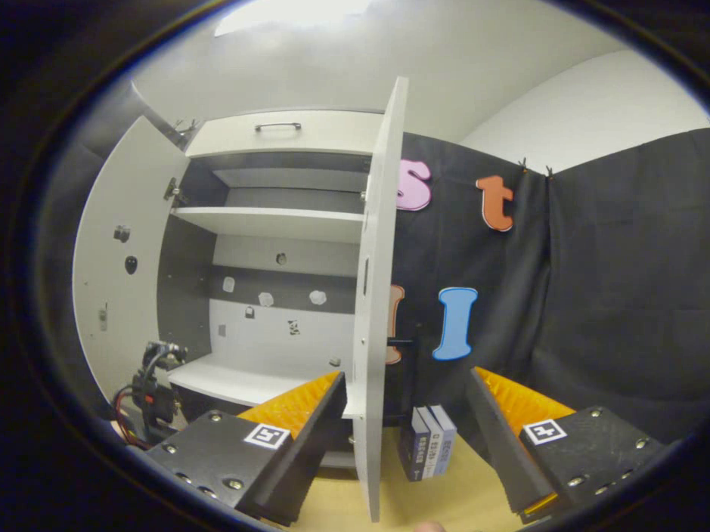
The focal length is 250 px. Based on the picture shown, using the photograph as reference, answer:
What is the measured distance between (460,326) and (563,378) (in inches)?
19.59

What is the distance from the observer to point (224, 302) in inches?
27.85

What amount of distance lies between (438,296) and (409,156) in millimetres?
609

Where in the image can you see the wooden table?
(403, 502)

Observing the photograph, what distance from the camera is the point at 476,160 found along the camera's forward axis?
818 millimetres

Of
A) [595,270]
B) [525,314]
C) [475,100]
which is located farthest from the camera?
[475,100]

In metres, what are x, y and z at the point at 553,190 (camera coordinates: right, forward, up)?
(0.807, 0.712, 0.382)

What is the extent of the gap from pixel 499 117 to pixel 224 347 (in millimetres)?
2209

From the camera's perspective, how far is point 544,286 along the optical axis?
0.737 meters

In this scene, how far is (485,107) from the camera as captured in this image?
1.254m

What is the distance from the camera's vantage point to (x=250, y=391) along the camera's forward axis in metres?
0.478

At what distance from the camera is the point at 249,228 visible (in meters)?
0.619

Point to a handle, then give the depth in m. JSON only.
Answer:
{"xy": [278, 126], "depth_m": 0.459}

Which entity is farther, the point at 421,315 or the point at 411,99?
the point at 411,99

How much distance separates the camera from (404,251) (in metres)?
0.806

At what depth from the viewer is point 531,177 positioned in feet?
2.546

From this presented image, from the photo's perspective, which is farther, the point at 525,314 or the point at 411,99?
the point at 411,99

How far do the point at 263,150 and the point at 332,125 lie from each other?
0.164m

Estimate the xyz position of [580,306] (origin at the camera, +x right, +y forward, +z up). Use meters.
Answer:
(0.768, 0.555, -0.158)
